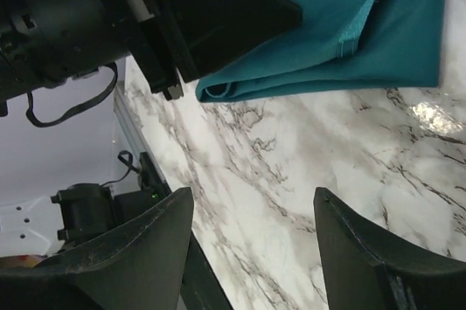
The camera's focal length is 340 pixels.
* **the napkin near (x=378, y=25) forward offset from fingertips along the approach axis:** 8.5 cm.
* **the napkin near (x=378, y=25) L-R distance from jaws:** Right: 6.6 cm.
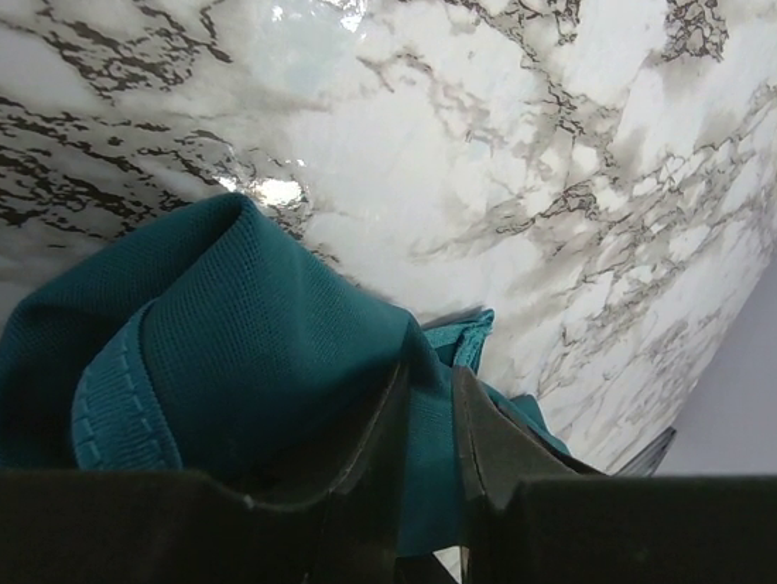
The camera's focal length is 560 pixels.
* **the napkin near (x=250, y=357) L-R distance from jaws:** Left: 2.7 cm.
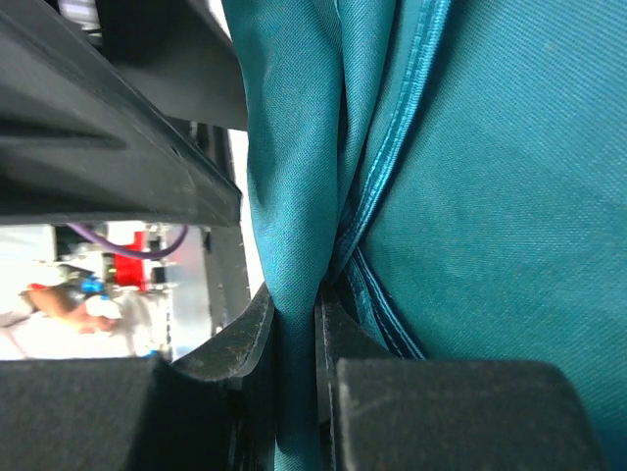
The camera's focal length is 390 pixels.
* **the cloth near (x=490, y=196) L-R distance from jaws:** Right: 4.3 cm.
